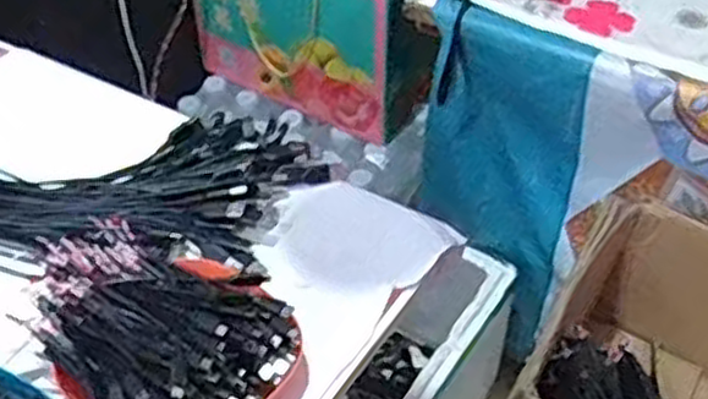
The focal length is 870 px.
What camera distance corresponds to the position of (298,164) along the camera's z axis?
27.66 inches

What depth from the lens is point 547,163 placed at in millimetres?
923

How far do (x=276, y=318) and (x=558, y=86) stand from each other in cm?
43.1

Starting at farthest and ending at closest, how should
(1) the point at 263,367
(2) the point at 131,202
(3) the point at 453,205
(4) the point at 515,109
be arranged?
(3) the point at 453,205
(4) the point at 515,109
(2) the point at 131,202
(1) the point at 263,367

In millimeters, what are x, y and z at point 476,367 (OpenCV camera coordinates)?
(150, 207, 1076)

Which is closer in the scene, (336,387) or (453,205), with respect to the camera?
(336,387)

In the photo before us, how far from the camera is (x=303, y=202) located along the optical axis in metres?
0.677

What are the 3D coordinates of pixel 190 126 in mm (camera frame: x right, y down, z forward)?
(-138, -61, 729)

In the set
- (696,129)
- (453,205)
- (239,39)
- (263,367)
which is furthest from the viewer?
(239,39)

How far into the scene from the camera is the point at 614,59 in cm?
80.4

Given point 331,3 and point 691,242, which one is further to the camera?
point 331,3

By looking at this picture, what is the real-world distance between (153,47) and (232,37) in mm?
112

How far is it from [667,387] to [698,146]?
259 mm

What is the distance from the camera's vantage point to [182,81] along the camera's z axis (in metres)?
1.243

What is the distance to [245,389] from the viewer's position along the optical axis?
0.514 m

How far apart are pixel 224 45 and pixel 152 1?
123mm

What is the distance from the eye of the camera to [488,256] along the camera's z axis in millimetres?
1038

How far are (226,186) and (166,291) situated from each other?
13.5cm

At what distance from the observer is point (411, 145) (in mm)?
1164

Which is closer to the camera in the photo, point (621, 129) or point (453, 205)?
point (621, 129)

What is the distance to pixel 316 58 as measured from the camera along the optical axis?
115.3cm

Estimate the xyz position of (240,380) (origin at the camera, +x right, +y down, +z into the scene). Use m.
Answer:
(-0.067, 0.106, 0.514)

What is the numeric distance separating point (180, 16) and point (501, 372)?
0.644 meters
